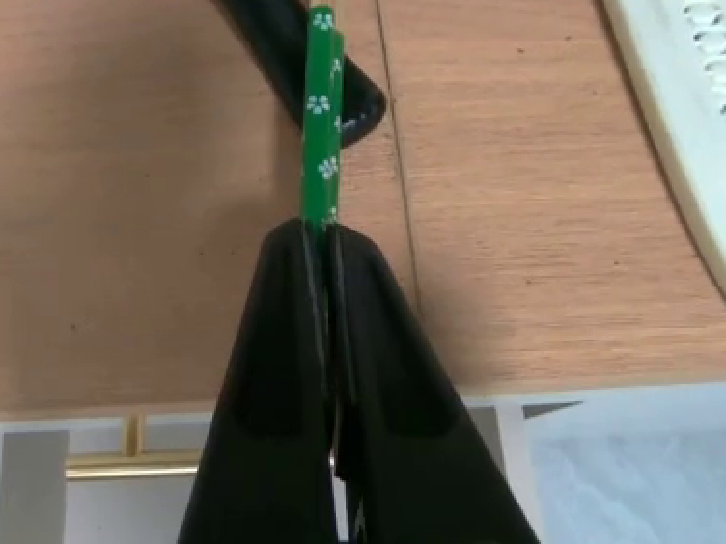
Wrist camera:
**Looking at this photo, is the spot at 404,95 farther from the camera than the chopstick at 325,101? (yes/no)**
Yes

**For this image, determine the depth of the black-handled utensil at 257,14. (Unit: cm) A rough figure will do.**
About 18 centimeters

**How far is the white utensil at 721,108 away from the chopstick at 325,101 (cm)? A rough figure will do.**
About 12 centimeters

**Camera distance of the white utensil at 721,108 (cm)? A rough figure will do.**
About 19 centimeters

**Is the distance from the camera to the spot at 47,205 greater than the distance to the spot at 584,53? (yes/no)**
No

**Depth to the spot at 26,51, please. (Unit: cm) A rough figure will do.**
About 18 centimeters

